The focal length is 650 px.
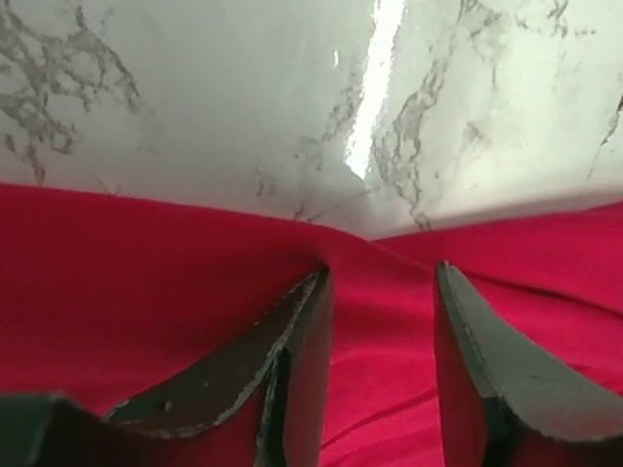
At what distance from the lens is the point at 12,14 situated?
9.8cm

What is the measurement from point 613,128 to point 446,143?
0.061m

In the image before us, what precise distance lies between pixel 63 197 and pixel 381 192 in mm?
69

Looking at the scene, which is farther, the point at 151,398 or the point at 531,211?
the point at 531,211

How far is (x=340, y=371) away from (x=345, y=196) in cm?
4.6

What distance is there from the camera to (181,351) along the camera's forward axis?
0.136 metres

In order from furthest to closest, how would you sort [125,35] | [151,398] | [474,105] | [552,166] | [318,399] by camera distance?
1. [552,166]
2. [474,105]
3. [318,399]
4. [125,35]
5. [151,398]

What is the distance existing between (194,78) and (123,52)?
0.042ft

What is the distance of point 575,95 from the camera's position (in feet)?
0.530

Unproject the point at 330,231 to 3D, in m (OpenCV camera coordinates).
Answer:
(0.004, -0.001, 0.139)

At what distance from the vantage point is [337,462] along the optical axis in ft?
0.605

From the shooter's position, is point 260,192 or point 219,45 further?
point 260,192

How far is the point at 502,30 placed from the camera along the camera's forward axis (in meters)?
0.140

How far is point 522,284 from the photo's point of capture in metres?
0.179

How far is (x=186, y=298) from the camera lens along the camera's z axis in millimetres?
131

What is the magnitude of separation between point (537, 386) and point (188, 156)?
0.245 feet

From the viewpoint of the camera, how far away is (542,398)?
7.6 centimetres

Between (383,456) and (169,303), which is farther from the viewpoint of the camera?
(383,456)

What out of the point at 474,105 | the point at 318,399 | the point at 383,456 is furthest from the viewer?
the point at 383,456

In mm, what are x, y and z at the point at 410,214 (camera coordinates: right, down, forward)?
(24, -5, 158)

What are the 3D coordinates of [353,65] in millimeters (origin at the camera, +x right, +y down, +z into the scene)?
(9, -33, 128)

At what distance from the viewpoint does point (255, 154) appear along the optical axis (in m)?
0.129

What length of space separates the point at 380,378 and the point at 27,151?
0.337 feet
